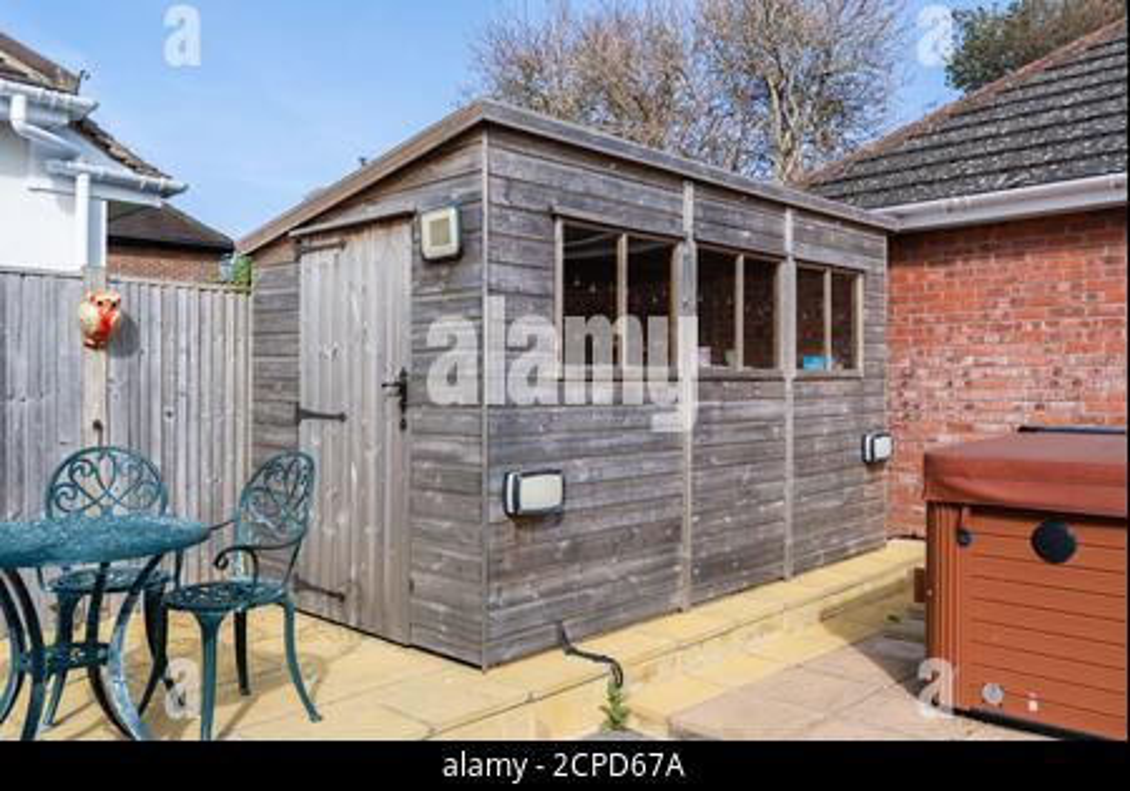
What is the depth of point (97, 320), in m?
4.453
